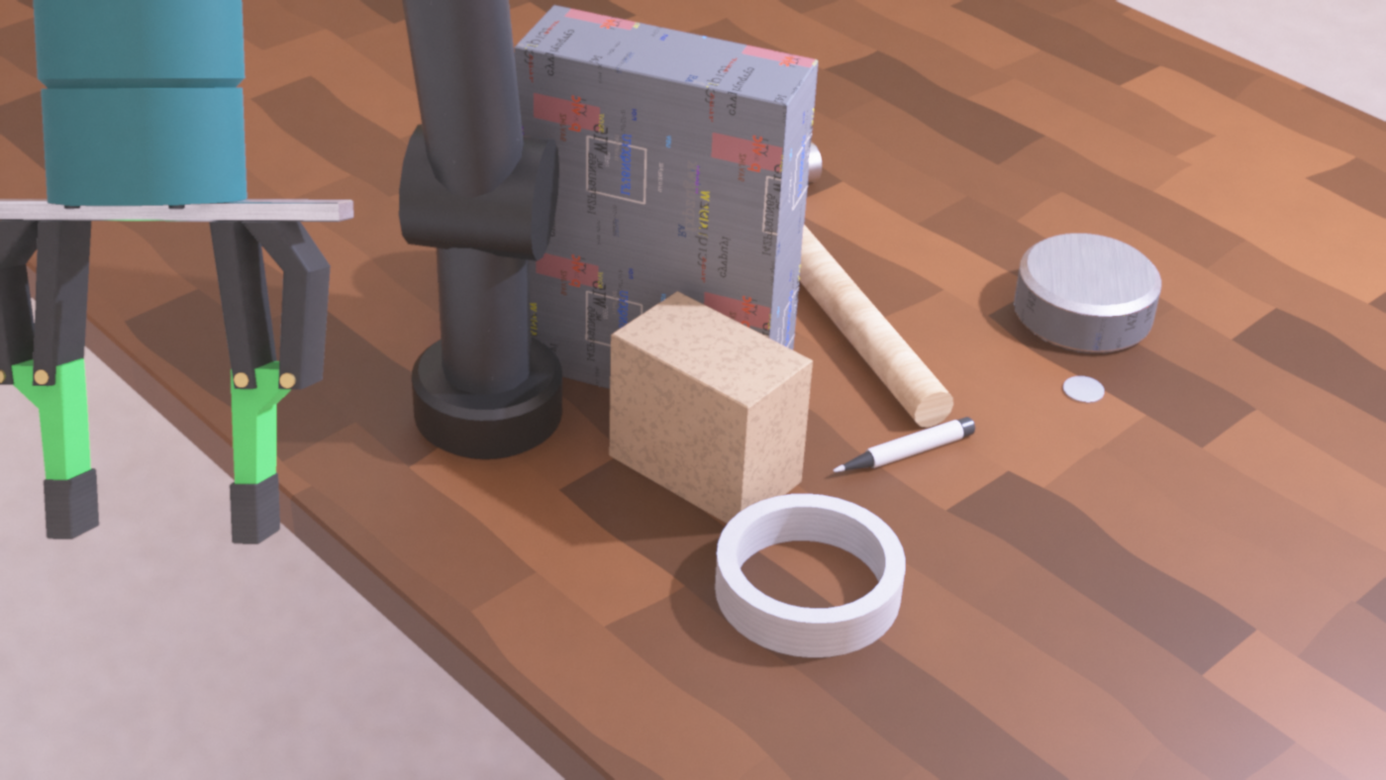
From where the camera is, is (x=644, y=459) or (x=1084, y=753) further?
(x=644, y=459)

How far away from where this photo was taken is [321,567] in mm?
2072

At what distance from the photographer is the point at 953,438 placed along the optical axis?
3.598 feet

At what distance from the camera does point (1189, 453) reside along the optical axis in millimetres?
1102

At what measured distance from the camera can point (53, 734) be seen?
73.87 inches

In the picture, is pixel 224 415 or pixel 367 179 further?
pixel 367 179

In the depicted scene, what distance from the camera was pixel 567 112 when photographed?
102.6cm

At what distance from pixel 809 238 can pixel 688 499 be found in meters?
0.235

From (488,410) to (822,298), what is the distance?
0.237 metres

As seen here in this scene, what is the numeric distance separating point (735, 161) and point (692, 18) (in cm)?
51.5

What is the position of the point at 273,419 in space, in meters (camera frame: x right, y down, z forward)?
(-0.137, 0.010, 0.637)

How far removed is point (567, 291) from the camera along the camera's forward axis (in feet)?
3.598

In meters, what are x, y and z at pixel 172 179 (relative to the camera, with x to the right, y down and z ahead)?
(-0.159, -0.064, 0.597)

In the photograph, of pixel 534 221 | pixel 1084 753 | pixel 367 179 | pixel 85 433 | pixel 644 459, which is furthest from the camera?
pixel 367 179

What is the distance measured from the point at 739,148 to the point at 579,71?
3.61 inches

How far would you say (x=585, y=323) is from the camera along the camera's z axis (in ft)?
3.627

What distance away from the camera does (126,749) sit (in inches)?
73.43

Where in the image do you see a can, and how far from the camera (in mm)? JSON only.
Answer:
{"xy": [1087, 293], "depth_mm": 1162}
